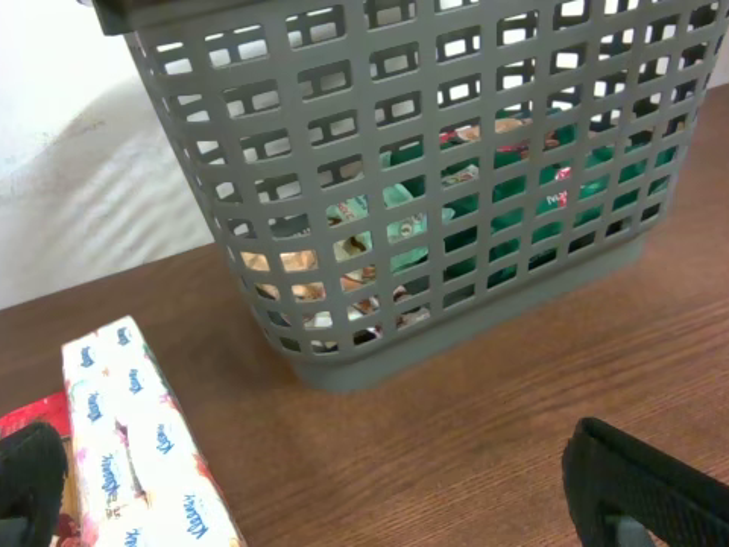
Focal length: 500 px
### Quick one: depth of point 518,379? Reply in plain English.
34.0 centimeters from the camera.

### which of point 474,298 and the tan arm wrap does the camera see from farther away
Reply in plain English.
The camera can't see the tan arm wrap from here.

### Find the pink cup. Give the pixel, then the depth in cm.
I don't see any pink cup in this image.

### Estimate the true distance between the tissue pack at 137,441 and point 436,520. Reply in plain English.
I get 16.1 centimeters.

